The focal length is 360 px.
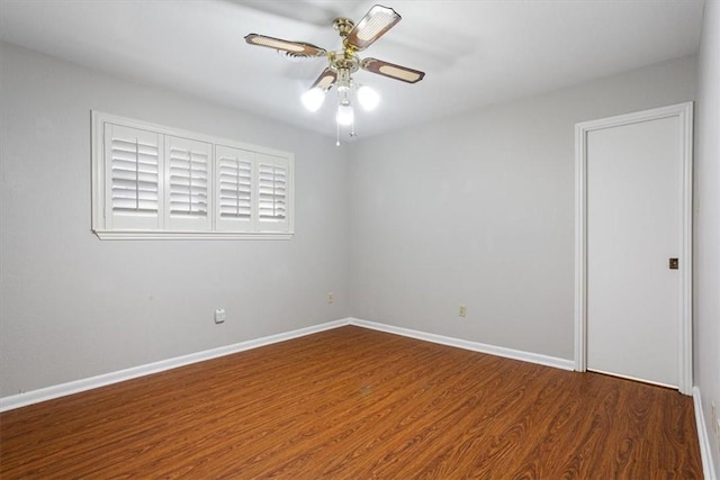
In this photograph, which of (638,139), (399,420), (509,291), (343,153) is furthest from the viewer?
(343,153)

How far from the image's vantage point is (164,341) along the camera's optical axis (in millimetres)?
3312

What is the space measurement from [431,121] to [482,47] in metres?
1.63

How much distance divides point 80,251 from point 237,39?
2.04m

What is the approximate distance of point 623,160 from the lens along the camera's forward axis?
3.01m

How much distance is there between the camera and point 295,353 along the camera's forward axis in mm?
3775

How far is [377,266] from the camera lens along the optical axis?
4770mm

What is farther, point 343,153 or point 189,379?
point 343,153

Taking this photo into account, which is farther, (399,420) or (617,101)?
(617,101)

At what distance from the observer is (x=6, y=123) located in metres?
2.52

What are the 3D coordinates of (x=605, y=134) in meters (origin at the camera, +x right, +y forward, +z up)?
(2.11, 3.09, 0.91)

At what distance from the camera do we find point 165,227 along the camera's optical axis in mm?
3293

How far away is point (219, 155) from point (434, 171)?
2363 mm

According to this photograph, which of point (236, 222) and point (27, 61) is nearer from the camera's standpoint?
point (27, 61)

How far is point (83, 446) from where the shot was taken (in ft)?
6.80

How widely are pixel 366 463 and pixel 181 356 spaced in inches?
90.2

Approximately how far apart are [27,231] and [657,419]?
14.8ft

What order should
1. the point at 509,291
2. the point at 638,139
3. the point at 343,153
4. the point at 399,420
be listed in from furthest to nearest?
1. the point at 343,153
2. the point at 509,291
3. the point at 638,139
4. the point at 399,420

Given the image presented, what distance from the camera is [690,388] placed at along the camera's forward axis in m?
2.66

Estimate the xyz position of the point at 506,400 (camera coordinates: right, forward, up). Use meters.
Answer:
(1.08, 2.64, -1.18)

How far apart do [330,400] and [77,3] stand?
9.90 feet

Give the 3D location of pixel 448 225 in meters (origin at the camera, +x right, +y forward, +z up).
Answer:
(1.00, 4.08, 0.17)

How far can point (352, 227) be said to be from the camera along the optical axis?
5047 millimetres
